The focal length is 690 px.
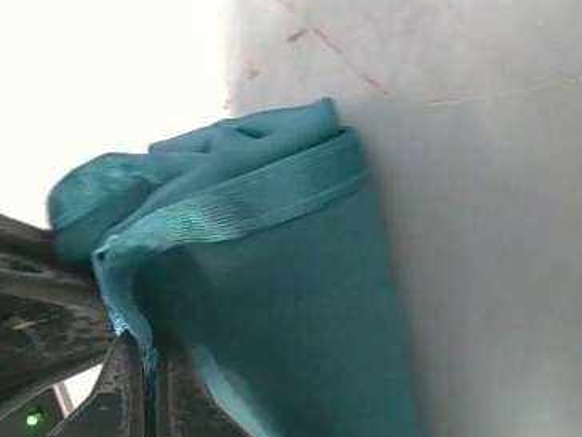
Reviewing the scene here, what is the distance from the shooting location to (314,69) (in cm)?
14.1

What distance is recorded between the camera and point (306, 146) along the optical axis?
0.13 meters

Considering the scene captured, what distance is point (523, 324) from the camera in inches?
4.30

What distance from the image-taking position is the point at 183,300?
0.417ft

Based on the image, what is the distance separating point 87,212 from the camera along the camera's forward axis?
0.13m

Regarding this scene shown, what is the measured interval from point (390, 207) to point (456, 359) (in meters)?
0.03

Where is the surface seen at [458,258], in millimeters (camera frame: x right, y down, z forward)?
(26, 7, 118)

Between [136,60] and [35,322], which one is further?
[136,60]

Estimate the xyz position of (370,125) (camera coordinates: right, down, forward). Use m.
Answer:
(0.013, -0.016, 0.130)

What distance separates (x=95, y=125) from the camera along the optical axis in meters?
0.26

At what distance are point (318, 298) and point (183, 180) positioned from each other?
0.03 m

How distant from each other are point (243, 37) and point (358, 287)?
6.7cm

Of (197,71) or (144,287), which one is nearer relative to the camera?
(144,287)

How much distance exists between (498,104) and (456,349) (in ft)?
0.13

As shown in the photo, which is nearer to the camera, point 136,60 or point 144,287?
point 144,287

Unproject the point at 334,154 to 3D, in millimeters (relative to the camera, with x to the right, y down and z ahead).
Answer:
(7, -11, 126)

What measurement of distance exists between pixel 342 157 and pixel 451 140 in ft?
0.07

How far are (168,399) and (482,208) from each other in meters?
0.06

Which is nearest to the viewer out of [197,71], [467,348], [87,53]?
[467,348]

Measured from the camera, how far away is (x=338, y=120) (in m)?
0.14

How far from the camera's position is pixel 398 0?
119 millimetres

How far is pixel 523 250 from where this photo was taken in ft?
0.35

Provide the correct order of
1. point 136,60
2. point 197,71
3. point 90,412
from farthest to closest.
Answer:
1. point 136,60
2. point 197,71
3. point 90,412
